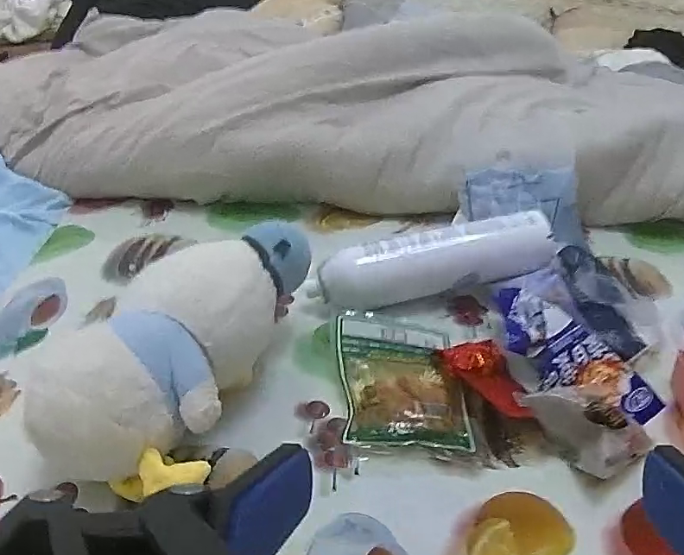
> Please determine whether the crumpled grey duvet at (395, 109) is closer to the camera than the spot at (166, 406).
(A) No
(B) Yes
(A)
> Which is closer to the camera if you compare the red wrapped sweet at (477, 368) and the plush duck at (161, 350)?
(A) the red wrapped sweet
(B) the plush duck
(B)
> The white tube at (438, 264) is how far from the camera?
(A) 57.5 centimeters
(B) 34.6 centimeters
(A)
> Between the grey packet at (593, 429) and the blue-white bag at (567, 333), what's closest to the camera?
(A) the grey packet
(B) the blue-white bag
(A)
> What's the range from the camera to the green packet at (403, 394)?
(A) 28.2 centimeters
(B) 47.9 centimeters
(B)
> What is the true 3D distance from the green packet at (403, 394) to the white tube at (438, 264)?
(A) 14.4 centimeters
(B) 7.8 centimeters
(A)
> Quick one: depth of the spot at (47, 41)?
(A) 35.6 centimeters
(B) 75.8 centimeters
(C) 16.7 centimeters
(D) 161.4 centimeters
(D)
